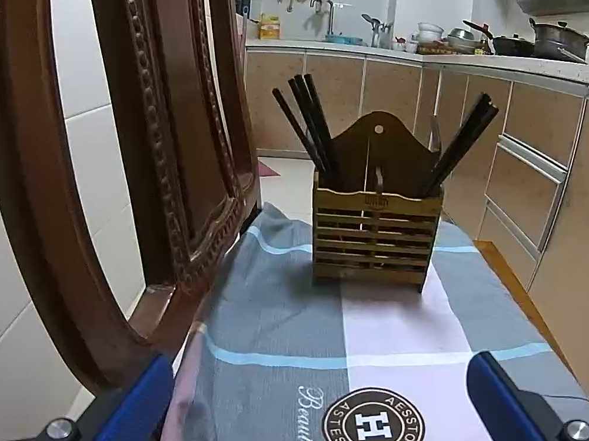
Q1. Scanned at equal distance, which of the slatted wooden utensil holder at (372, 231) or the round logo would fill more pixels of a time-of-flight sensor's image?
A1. The slatted wooden utensil holder.

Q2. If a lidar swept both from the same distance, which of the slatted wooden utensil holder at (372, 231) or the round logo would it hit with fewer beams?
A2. The round logo.

